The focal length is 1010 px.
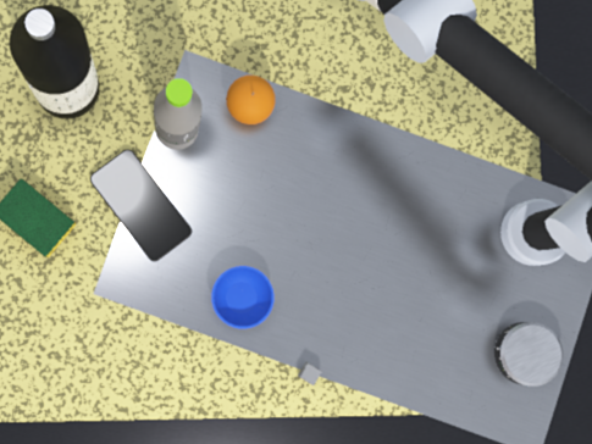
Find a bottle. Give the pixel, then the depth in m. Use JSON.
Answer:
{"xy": [55, 60], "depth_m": 1.105}

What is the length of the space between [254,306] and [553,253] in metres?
0.41

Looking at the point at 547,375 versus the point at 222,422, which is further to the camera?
the point at 222,422

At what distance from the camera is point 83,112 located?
4.428 ft

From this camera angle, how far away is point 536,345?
137.5 centimetres

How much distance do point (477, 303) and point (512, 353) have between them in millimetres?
82

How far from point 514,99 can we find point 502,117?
37.2cm

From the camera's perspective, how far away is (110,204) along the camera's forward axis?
134.6cm

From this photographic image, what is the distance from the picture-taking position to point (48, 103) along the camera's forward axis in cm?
126.3

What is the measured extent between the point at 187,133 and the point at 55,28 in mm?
247

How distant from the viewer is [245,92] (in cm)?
133.0

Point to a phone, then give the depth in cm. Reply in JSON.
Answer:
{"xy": [140, 205], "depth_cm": 135.1}

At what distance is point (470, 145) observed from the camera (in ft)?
4.68

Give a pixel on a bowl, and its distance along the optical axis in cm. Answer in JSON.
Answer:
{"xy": [242, 297], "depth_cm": 136.2}

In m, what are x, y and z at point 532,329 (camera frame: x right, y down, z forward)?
(0.314, 0.144, 1.377)

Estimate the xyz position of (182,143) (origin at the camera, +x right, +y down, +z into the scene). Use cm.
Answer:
(-15.0, -10.4, 132.5)

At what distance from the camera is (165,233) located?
135.2 centimetres

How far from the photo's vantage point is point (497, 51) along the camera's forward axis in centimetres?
107.8
